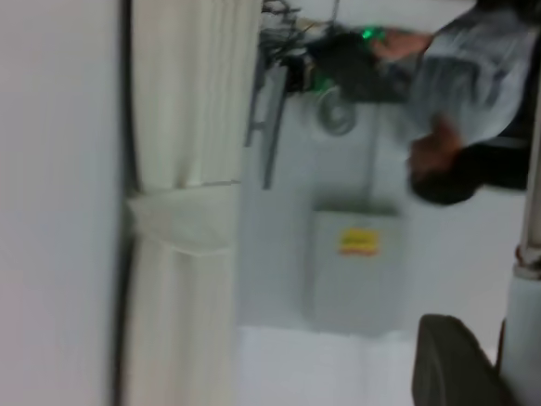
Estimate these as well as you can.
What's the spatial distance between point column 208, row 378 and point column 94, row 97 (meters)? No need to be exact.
around 0.5 meters
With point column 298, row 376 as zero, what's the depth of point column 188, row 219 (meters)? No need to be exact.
around -2.5 meters
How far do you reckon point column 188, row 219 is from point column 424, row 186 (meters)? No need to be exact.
around 1.4 meters
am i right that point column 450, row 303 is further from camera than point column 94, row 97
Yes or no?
yes
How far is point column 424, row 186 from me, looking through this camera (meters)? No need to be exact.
around 2.1 meters
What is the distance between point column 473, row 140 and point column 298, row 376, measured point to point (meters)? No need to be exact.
around 1.9 meters
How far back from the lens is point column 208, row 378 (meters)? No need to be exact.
around 0.9 meters
